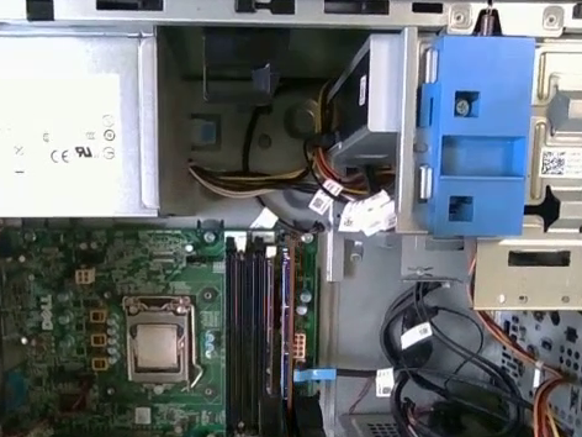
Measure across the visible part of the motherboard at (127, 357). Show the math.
Real size ≈ 22.2 cm
Edge pixels: (24, 357), (315, 357)
Size in the image = 315 - 24 = 291 px
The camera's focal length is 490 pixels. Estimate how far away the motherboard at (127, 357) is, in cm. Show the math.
Distance = focal length * real size / size in the image = 490 * 22.2 / 291 = 37.4 cm
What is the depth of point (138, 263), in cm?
36.2
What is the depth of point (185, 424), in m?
0.380
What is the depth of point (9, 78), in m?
0.208
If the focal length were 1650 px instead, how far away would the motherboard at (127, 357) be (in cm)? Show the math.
Distance = focal length * real size / size in the image = 1650 * 22.2 / 291 = 125.9 cm
